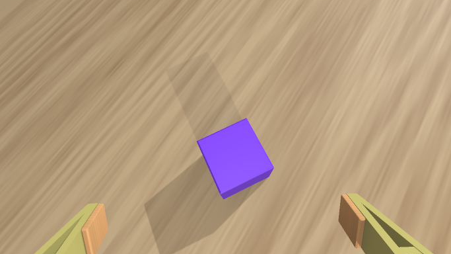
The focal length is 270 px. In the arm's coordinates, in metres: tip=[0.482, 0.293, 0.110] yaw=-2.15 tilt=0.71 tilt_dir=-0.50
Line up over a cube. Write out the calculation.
Cube: pixel (235, 158)
Spot straight below the gripper: (231, 217)
Gap right in the image ≈ 0.006 m
Gap up in the image ≈ 0.036 m
Image right, in the arm's axes = (cos(yaw), sin(yaw)) = (cos(-2.15), sin(-2.15)) = (-0.547, -0.837)
Image up, in the arm's axes = (-sin(yaw), cos(yaw)) = (0.837, -0.547)
Move = gap right × image right + gap up × image up = 0.006 × (-0.547, -0.837) + 0.036 × (0.837, -0.547) = (0.027, -0.025) m
Target = tip + move = (0.482, 0.293) + (0.027, -0.025) = (0.509, 0.268) m
Distance to move = √(0.027² + (-0.025)²) = 0.037 m
Lined up before the move (within 0.02 m)? 0.037 ≥ 0.02, so no
